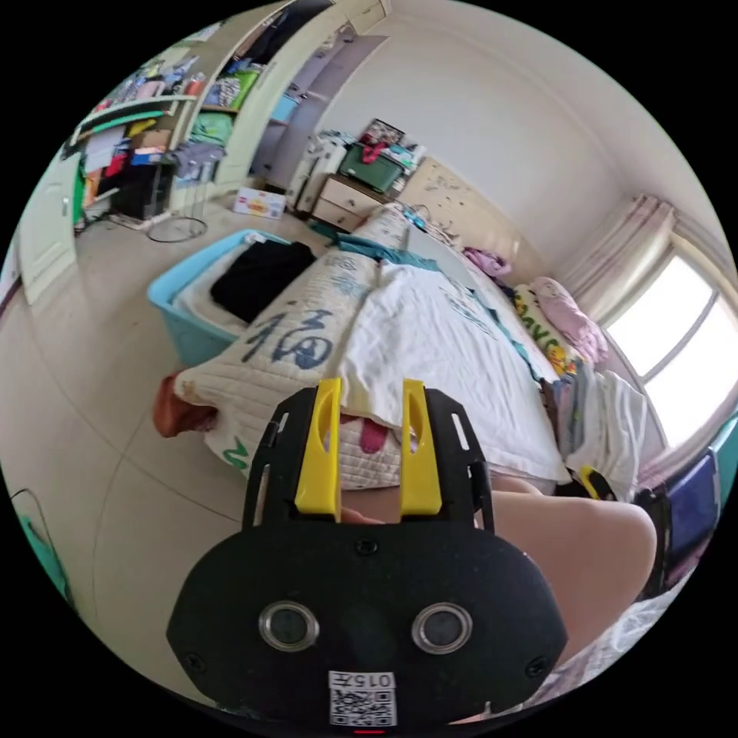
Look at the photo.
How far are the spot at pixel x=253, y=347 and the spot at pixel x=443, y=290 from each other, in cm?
about 50.8 centimetres
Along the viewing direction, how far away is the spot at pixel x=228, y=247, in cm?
about 58.0 centimetres
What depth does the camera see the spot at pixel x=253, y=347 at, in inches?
about 8.0 inches
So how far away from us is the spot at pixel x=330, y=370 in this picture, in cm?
about 20.7 centimetres
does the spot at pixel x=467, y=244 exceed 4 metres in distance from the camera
nope
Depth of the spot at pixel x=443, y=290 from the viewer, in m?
about 0.543 metres
